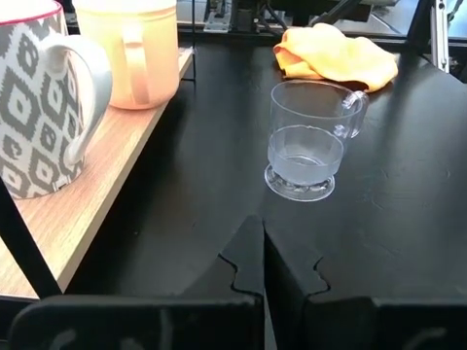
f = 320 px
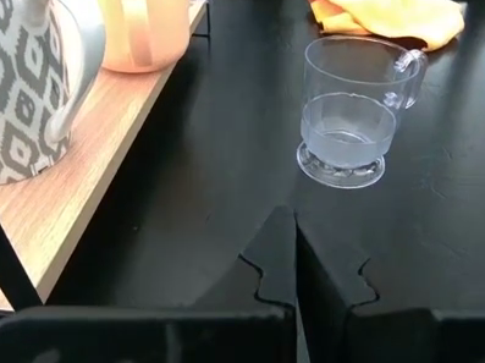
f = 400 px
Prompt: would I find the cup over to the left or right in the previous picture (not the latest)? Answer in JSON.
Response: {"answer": "right"}

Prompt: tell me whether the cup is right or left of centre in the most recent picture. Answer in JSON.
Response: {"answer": "right"}

